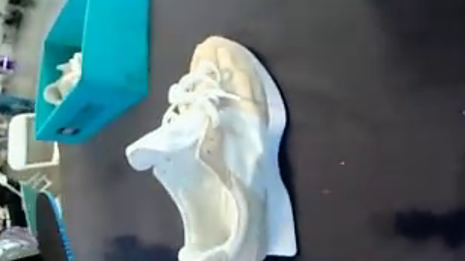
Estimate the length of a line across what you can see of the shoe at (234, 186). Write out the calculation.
Real span ≈ 21.0 cm
Edge pixels: (180, 80), (268, 253)
Span in pixels = √((268 - 180)² + (253 - 80)²) = 194 px
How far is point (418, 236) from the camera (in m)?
0.263
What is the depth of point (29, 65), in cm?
434.0
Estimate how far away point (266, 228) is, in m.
0.319
